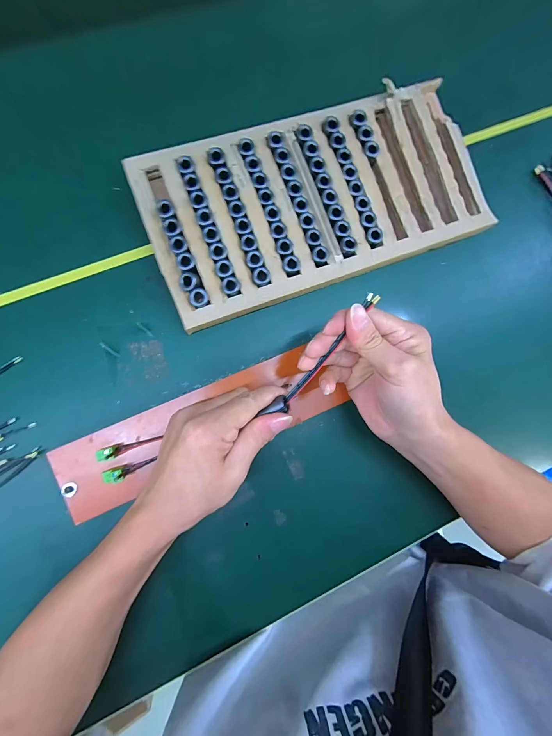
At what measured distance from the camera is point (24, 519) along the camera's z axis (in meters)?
0.280

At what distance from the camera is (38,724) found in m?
0.212

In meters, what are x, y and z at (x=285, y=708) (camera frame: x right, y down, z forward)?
(0.007, 0.239, 0.216)

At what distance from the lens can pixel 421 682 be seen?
0.671ft

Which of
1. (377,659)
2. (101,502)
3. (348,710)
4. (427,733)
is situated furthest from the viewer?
(101,502)

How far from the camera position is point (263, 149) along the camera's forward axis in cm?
30.6

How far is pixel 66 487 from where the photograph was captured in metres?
0.276

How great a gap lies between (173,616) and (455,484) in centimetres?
29.1

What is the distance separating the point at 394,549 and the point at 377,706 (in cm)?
16.1

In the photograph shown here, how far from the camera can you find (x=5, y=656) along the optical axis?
0.722ft

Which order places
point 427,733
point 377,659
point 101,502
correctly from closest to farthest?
point 427,733
point 377,659
point 101,502

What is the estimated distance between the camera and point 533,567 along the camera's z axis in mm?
276

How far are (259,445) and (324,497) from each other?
0.122 meters

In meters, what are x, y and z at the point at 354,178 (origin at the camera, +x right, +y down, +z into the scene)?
(0.080, -0.194, 0.316)

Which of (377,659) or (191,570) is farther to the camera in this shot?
(191,570)

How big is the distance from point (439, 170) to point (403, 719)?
0.465 m

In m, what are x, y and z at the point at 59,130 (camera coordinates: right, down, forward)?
(-0.241, -0.265, 0.343)

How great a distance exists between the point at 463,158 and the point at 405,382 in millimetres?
293

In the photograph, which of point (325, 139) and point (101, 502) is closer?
point (101, 502)

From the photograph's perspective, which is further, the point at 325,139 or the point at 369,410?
the point at 325,139

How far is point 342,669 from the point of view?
22.2 cm

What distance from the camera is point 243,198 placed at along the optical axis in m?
0.298

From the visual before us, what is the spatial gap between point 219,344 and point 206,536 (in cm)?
18.9
